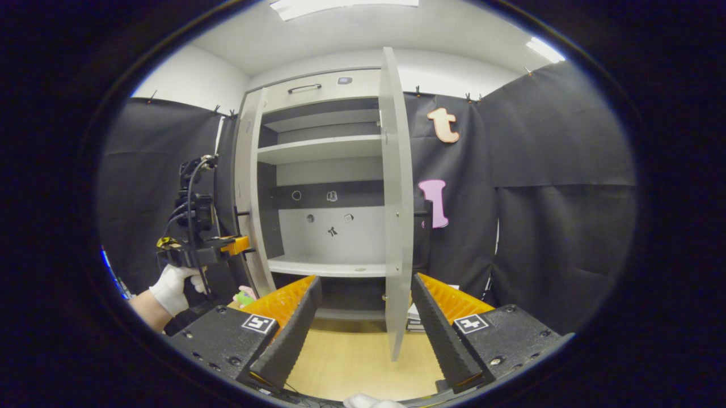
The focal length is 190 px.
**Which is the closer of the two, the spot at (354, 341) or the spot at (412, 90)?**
the spot at (354, 341)

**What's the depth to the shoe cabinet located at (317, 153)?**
36.9 cm

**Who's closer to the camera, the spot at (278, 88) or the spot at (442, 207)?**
the spot at (278, 88)

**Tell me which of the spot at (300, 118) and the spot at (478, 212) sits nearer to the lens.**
the spot at (300, 118)

